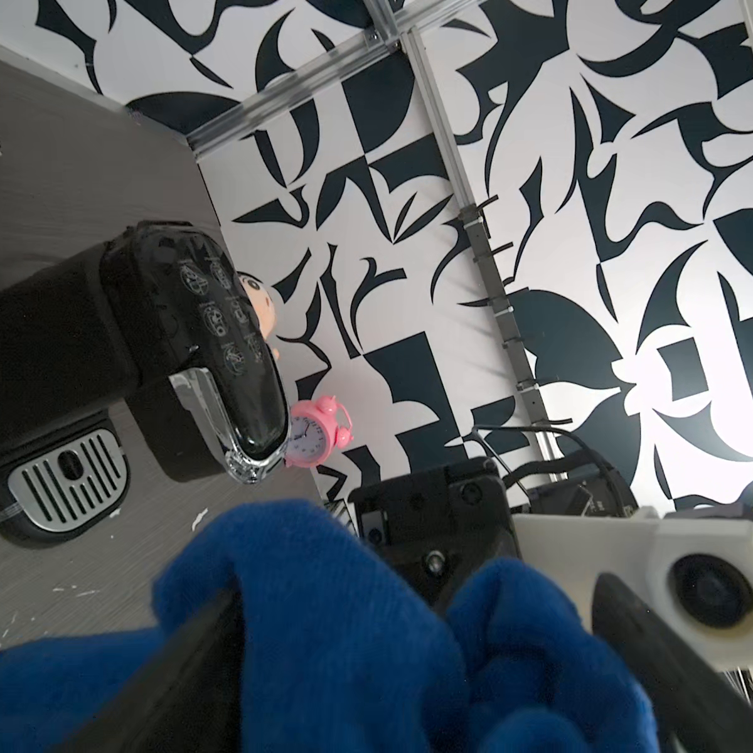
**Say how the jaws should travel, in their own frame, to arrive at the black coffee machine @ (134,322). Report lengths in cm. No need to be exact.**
20 centimeters to the left, 2 centimeters down, 21 centimeters forward

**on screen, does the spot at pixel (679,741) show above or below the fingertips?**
below

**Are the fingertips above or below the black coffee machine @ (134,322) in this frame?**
below

